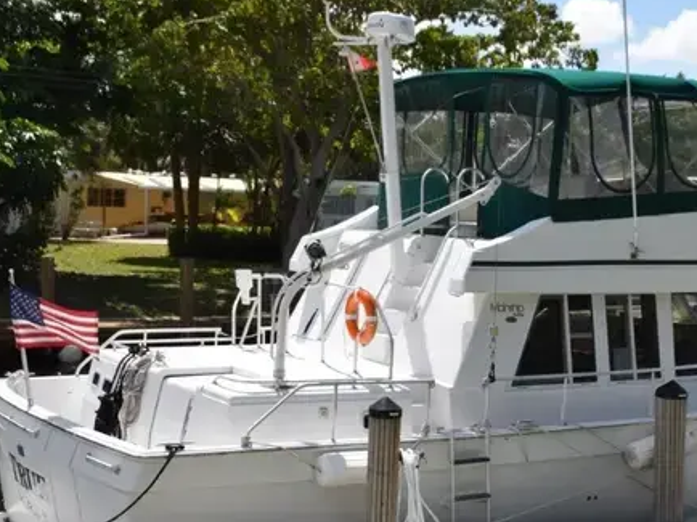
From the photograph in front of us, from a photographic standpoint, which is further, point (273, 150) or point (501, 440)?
point (273, 150)

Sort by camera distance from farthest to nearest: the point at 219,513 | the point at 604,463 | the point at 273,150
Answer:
the point at 273,150 → the point at 604,463 → the point at 219,513

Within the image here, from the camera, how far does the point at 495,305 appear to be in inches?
381

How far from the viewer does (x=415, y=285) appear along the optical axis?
34.3 ft

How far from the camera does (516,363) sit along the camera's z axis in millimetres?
9776

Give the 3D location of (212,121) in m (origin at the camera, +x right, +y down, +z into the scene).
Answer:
(-4.55, -4.69, 38.10)

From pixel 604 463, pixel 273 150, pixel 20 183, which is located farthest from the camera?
pixel 273 150

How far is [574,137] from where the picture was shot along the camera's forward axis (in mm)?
9930

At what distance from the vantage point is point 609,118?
33.2ft

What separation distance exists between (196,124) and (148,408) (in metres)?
29.9

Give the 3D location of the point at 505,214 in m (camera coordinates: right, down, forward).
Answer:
(1.42, -0.42, 10.16)

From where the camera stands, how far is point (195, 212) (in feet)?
143

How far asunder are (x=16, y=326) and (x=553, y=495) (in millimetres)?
4764

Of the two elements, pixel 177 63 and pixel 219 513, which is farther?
pixel 177 63

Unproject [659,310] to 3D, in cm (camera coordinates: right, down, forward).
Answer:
(292, 47, 1049)

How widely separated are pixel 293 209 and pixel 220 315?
20.2 feet

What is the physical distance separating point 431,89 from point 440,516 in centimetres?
422

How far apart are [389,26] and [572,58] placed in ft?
61.7

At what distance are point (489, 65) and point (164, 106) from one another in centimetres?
892

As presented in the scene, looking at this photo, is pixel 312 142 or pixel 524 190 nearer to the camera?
pixel 524 190

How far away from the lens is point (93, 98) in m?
28.7

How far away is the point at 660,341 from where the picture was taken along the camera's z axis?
10.5 m

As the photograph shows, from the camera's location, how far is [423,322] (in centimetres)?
1011
